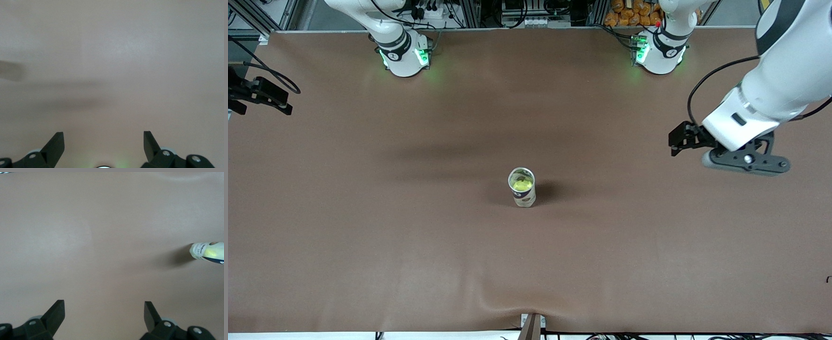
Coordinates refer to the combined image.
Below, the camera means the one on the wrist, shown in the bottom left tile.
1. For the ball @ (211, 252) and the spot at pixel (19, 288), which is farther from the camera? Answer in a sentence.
Comparing how far the ball @ (211, 252) and the spot at pixel (19, 288) are from the camera, the farther is the spot at pixel (19, 288).
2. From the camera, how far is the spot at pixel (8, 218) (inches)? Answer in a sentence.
Seen from the camera, the spot at pixel (8, 218) lies at a depth of 22.4 in.
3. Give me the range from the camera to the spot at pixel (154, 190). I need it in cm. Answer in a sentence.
In this image, the depth of the spot at pixel (154, 190) is roughly 56.2 cm.
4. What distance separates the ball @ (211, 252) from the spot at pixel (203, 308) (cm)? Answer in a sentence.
The distance of the ball @ (211, 252) from the spot at pixel (203, 308) is about 32.1 cm.
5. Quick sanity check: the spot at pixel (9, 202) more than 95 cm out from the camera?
No.
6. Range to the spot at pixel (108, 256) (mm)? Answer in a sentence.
The range from the camera to the spot at pixel (108, 256) is 594 mm.
